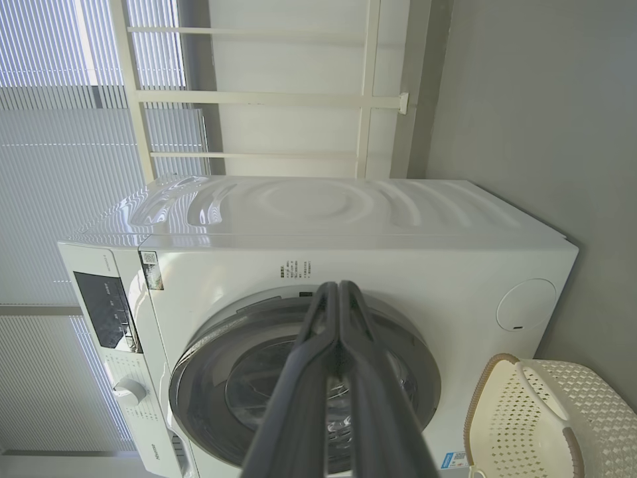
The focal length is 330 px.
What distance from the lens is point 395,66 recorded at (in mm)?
1044

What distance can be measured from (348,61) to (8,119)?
46.76 inches

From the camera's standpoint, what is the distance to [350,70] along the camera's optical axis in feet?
3.352

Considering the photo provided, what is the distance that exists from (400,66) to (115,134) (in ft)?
3.293

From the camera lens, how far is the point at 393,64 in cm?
103.9

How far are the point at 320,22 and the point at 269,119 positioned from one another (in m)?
0.322

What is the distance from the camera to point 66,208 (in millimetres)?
1262

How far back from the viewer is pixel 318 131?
108.9 cm

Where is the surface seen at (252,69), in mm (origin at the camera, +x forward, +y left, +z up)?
(1007, 205, 524)

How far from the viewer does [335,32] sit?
965mm

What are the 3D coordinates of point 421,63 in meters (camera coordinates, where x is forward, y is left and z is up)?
(0.944, -0.300, 0.516)

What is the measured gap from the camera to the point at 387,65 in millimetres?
1036

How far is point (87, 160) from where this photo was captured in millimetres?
1189

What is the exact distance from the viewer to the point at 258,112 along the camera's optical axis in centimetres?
106.2

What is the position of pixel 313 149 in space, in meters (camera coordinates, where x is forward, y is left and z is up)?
(1.108, 0.018, 0.303)
